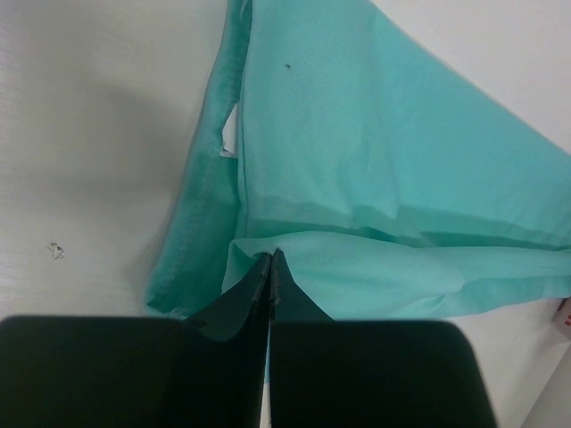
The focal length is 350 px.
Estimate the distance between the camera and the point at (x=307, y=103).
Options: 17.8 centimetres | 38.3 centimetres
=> 17.8 centimetres
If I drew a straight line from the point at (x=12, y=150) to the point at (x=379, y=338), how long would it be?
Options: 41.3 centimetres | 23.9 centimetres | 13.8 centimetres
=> 13.8 centimetres
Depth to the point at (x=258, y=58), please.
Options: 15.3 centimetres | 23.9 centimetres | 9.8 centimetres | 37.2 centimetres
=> 15.3 centimetres
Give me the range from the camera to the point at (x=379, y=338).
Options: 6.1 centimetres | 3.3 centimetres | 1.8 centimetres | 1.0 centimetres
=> 3.3 centimetres
